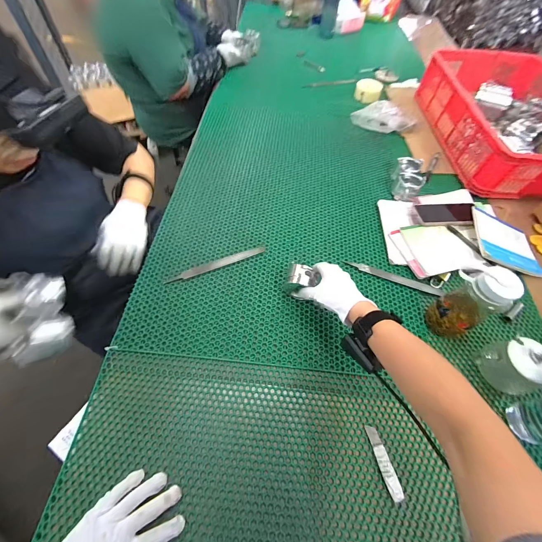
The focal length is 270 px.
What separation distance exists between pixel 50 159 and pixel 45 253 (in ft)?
0.654

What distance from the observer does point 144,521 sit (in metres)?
0.381

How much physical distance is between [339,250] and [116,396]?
0.556m

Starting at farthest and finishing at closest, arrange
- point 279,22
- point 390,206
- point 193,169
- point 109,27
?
point 279,22, point 109,27, point 193,169, point 390,206

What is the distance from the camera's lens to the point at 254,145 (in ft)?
2.863

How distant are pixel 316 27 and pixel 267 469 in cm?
177.2

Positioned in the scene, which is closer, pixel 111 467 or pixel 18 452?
pixel 111 467

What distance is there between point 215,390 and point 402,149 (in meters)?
0.907

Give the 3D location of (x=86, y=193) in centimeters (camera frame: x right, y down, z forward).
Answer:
(-42.4, -17.9, 62.3)

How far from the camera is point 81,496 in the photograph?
1.352ft

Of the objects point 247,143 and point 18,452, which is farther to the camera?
point 18,452

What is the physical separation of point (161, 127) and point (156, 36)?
0.338m

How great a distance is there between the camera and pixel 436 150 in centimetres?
86.5

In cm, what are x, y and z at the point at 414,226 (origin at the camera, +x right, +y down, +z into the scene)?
(36.0, -11.1, 68.0)

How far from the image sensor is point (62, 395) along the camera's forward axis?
50.63 inches

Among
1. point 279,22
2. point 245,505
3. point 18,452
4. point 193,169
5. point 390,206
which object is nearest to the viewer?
point 245,505

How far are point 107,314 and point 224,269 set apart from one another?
382 mm

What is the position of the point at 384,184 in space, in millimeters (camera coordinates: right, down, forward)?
(336, -255, 799)

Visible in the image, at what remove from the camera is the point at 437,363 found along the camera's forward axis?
0.314m

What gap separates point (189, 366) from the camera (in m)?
0.514

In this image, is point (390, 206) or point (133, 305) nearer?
point (133, 305)

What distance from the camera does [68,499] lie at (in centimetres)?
40.9

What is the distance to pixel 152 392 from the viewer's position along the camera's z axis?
492mm
